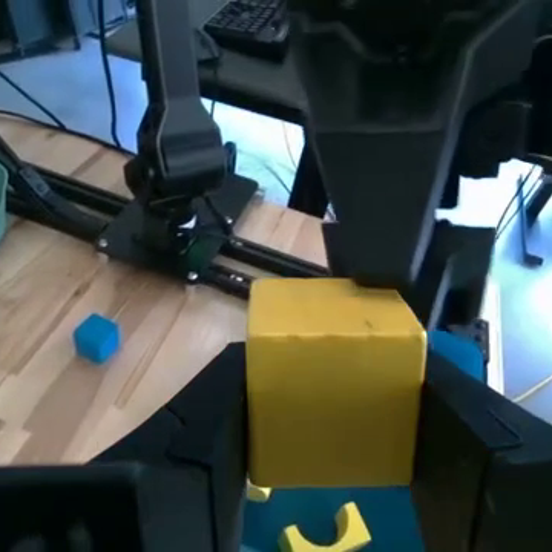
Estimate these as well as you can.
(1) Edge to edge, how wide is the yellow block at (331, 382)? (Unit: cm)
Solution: 2.9 centimeters
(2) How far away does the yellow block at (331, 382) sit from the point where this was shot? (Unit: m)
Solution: 0.083 meters
